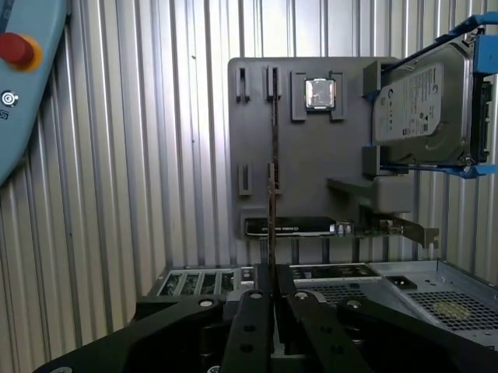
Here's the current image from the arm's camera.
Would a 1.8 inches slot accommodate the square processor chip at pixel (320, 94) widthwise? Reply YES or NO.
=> YES
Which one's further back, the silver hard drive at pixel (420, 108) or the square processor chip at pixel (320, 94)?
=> the square processor chip
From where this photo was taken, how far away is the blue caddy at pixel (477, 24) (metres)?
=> about 0.217 metres
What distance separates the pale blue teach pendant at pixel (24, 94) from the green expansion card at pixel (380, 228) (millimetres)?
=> about 400 millimetres
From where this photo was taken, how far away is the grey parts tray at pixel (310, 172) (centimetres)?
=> about 37.1 centimetres
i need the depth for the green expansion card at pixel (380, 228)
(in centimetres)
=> about 31.8 centimetres
